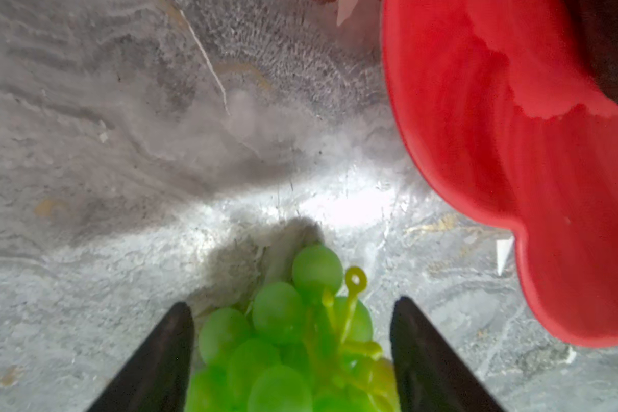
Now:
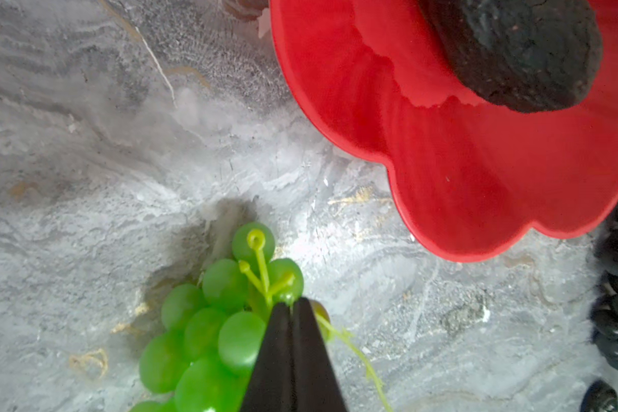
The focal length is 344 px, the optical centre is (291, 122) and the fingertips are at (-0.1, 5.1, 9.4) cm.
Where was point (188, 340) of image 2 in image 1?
[230, 381]
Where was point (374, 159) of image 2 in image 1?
[501, 224]
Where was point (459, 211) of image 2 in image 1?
[591, 279]
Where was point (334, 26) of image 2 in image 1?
[444, 14]
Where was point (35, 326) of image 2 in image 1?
[70, 350]
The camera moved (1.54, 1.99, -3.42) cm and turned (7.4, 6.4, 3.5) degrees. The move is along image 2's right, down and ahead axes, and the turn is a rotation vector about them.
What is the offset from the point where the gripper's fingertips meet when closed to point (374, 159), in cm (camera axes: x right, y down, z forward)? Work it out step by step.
Match in image 1: (501, 224)
Lens distortion: small
With the camera's turn undone = (501, 224) rotated by (-7.4, -6.4, -3.5) degrees = (466, 255)
Parallax in y = 255 − 159 = 96 px
Pixels from centre = 255 − 122 = 133 px
Depth = (focal length × move down − pixels from centre × move ahead) / parallax = (344 × 1.99 − 133 × (-3.42)) / 96 = (684.56 − (-454.86)) / 96 = 1139.42 / 96 = 11.9 cm
Right of the camera = (x − centre x) × depth / focal length = (374 − 291) × 11.9 / 344 = 2.9 cm
Down from the camera = (y − centre y) × depth / focal length = (159 − 122) × 11.9 / 344 = 1.3 cm
Offset = (right, down, depth) − fingertips = (2.9, 1.3, 11.9) − (-0.1, 5.1, 9.4) = (3.0, -3.8, 2.5) cm
Between the fingers? no
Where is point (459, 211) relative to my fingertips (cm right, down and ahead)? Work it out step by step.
Match in image 1: (591, 279)
Lens distortion: small
With the camera's turn undone = (591, 279) rotated by (-7.4, -6.4, -3.5) degrees = (555, 302)
Parallax in x = 555 − 459 = 96 px
Pixels from centre = 555 − 291 = 264 px
Depth = (focal length × move right − pixels from centre × move ahead) / parallax = (344 × 1.54 − 264 × (-3.42)) / 96 = (529.76 − (-902.88)) / 96 = 1432.64 / 96 = 14.9 cm
Right of the camera ≈ 7.3 cm
Down from the camera ≈ 3.6 cm
Offset = (right, down, depth) − fingertips = (7.3, 3.6, 14.9) − (-0.1, 5.1, 9.4) = (7.4, -1.5, 5.5) cm
Between the fingers? no
